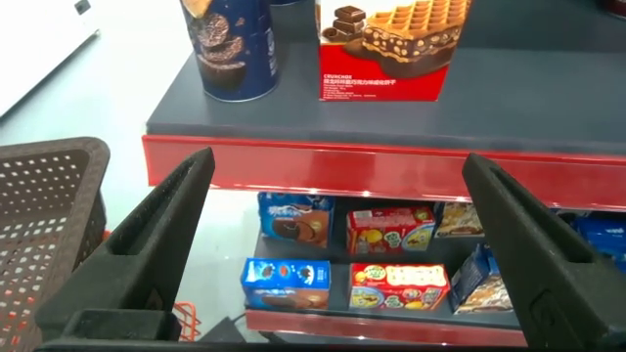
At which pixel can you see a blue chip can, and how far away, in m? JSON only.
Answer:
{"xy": [235, 49], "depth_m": 0.229}

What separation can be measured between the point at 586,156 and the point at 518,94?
0.237 ft

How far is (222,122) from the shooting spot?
0.243 metres

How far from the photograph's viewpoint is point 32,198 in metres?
0.335

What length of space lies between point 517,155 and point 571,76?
0.123 metres

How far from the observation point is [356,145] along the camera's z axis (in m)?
0.232

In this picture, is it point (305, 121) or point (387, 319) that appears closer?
point (305, 121)

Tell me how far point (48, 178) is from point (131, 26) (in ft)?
8.704

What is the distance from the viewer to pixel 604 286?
0.072m

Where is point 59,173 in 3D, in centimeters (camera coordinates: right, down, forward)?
(-25.8, -0.6, 32.2)

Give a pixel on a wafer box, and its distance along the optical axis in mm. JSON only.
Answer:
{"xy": [385, 49], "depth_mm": 225}

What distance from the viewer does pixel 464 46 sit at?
0.314 m

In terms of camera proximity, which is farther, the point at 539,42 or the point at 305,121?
the point at 539,42

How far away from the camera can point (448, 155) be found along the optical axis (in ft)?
0.752

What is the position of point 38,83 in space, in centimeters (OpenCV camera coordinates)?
(-172.9, -60.7, 199.7)

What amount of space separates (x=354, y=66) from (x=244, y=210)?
1.147 meters

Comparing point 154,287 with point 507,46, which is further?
point 507,46

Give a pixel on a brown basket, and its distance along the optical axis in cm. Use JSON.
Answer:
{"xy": [40, 225], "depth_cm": 34.2}

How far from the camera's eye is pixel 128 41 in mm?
2279

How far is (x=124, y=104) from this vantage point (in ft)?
6.134
